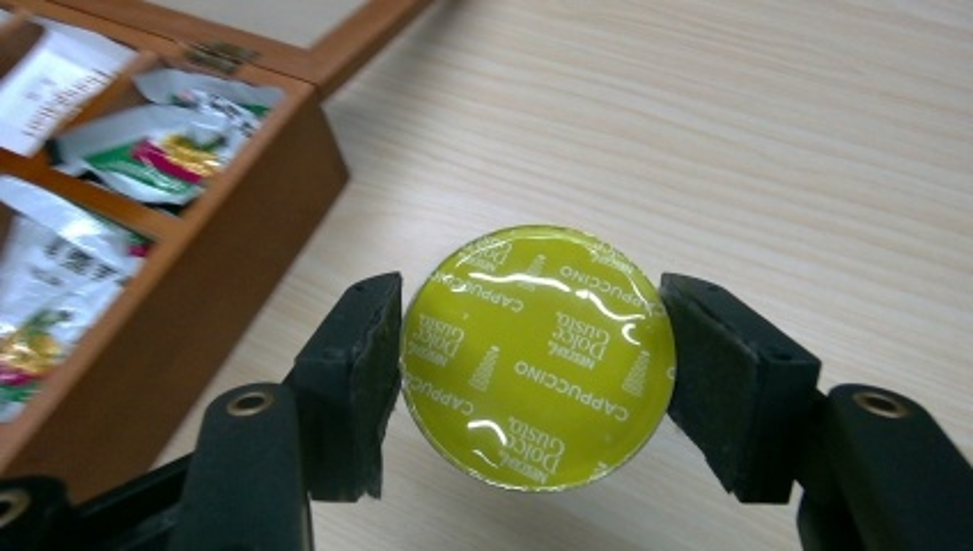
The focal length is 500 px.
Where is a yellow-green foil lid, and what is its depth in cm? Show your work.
Pixel: (538, 350)
Endpoints: (402, 358), (673, 358)
Size in pixels = 673 - 402 = 271 px
Actual size ≈ 4.5 cm
Depth = focal length * actual size / size in pixels = 500 * 4.5 / 271 = 8.3 cm
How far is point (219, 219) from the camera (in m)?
0.152
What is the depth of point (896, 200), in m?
0.202
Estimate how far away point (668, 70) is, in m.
0.241
